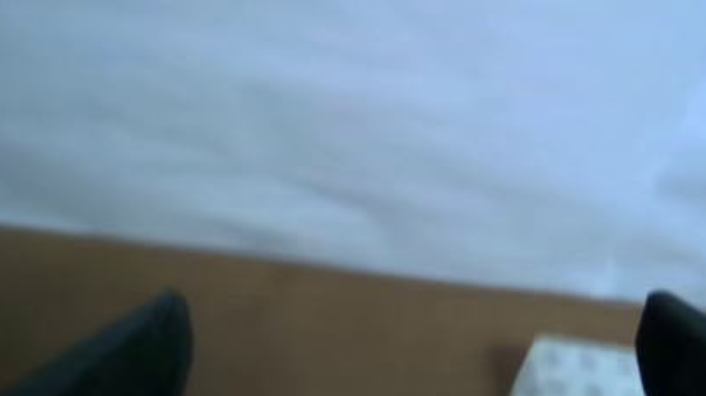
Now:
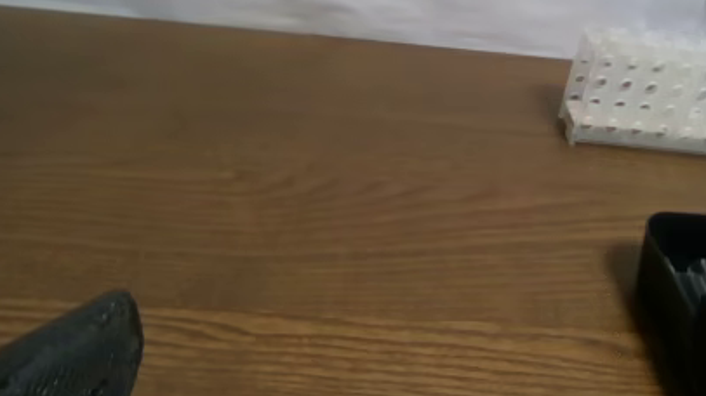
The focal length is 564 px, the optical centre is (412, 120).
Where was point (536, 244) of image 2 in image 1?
out of view
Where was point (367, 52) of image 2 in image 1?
[318, 292]
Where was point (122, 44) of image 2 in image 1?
[58, 283]
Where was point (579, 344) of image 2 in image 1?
out of view
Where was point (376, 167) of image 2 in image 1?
out of view
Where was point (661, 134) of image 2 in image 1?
out of view
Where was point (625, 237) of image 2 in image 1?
out of view
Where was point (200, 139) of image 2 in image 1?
out of view
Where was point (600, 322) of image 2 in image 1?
out of view
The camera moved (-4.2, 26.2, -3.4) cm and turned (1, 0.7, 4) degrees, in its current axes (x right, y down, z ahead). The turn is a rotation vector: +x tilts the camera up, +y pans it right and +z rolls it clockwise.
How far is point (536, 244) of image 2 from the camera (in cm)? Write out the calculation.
Same point in image 1: out of view, so can't triangulate
Depth by eye ≈ 37.2 cm
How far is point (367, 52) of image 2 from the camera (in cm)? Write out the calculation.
Same point in image 1: (318, 292)
Lens distortion: small
Without the rotation = (318, 292) rotated by (-1, -0.7, -4) degrees = (323, 310)
Shift in y = 310 − 52 = 258 px
Pixels from centre = 310 − 120 = 190 px
Depth = (focal length × move down − pixels from centre × move ahead) ÷ shift = (564 × 26.2 − 190 × (-3.4)) ÷ 258 = (14776.8 − (-646)) ÷ 258 = 15422.8 ÷ 258 = 59.8 cm
